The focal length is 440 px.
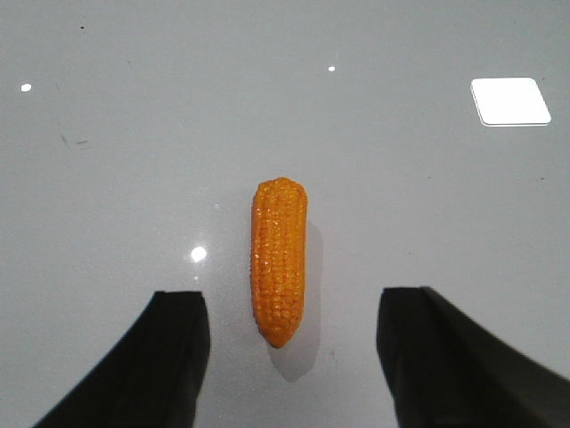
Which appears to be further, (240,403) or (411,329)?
(240,403)

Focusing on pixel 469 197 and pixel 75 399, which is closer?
pixel 75 399

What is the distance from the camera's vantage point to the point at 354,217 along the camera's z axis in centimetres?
38.2

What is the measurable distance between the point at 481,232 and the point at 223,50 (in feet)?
1.161

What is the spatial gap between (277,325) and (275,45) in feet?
1.176

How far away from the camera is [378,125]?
0.445 metres

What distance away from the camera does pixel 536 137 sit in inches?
16.76

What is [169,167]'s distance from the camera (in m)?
0.426

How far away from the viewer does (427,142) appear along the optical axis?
0.429 metres

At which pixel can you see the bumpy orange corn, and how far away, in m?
[279,258], 0.317 m

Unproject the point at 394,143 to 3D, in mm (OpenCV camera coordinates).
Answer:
(110, -59, 430)

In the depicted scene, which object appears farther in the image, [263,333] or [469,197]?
[469,197]

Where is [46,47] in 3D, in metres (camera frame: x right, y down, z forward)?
(-0.292, -0.193, 0.549)

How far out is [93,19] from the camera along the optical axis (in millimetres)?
581

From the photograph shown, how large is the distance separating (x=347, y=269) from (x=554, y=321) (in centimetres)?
15.2

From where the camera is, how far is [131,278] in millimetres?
358

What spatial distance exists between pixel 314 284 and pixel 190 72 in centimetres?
30.0

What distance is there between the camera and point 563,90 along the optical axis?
1.517ft
